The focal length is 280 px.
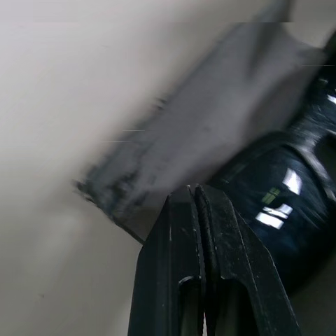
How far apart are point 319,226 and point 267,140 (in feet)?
0.13

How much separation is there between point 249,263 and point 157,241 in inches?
0.87

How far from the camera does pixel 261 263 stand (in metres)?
0.06

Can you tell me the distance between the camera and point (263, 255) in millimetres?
64

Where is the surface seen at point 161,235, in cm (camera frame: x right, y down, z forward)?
(-0.2, 1.7, 6.9)

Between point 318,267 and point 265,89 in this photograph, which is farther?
point 265,89

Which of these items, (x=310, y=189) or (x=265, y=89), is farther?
(x=265, y=89)

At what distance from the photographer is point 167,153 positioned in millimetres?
119

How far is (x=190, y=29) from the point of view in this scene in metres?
0.16

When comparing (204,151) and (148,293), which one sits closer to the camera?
(148,293)

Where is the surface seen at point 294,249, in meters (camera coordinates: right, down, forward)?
(0.045, 0.029, 0.097)

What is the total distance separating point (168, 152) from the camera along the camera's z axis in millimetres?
119

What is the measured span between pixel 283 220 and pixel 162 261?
5.7 cm

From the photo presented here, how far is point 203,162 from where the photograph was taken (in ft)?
0.39

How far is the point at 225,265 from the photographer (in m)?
0.06

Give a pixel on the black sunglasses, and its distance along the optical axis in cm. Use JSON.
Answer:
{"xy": [292, 203], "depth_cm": 10.2}

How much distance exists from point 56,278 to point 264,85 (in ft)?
0.43

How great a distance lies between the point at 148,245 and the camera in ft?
0.22
